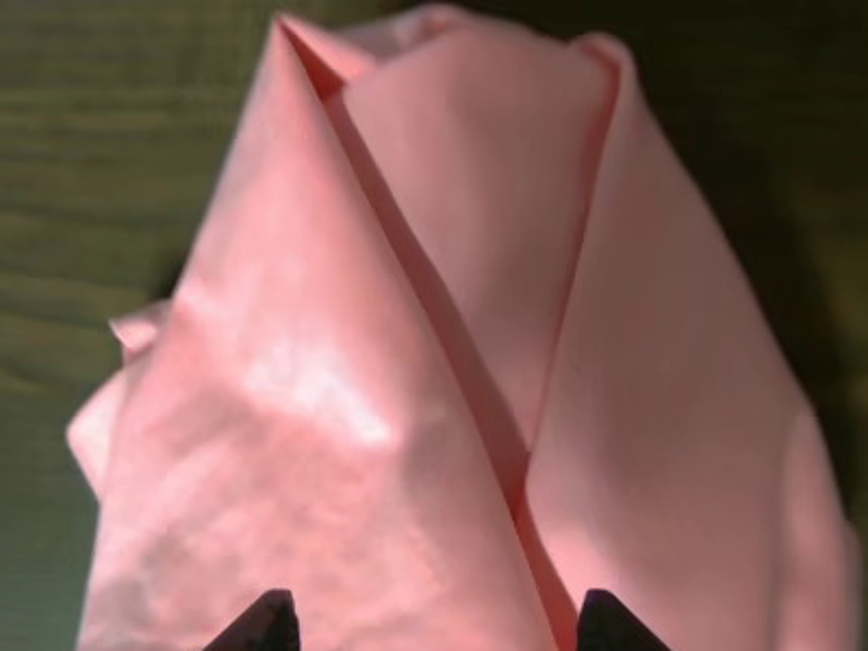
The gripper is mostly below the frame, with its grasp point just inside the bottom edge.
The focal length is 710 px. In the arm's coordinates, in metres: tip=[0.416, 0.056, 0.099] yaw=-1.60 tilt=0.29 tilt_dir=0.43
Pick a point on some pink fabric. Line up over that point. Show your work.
Pink fabric: pixel (448, 419)
Going straight down, the gripper lands at: (492, 446)
Gap right in the image ≈ -0.005 m
Gap up in the image ≈ 0.021 m
Image right, in the arm's axes = (cos(yaw), sin(yaw)) = (cos(-1.60), sin(-1.60)) = (-0.029, -1.000)
Image up, in the arm's axes = (-sin(yaw), cos(yaw)) = (1.000, -0.029)
Move = gap right · image right + gap up · image up = -0.005 · (-0.029, -1.000) + 0.021 · (1.000, -0.029) = (0.021, 0.004) m
Goal = tip + move = (0.416, 0.056) + (0.021, 0.004) = (0.437, 0.060) m
Length of the move = √(0.021² + 0.004²) = 0.021 m
Lined up to begin with (within 0.02 m)? 0.021 ≥ 0.02, so no
